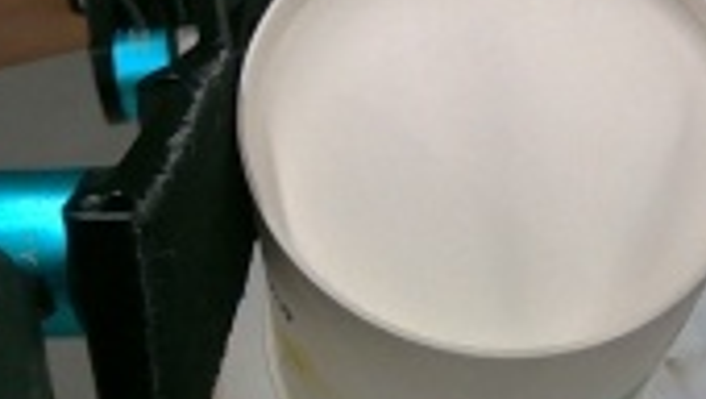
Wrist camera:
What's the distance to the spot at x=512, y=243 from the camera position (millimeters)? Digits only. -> 91
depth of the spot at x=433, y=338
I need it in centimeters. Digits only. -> 8.5
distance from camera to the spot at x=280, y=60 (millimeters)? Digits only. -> 101
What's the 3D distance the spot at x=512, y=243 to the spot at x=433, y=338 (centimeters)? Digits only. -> 1.4
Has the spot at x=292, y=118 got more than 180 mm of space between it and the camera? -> No.
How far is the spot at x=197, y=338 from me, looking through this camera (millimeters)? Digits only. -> 88
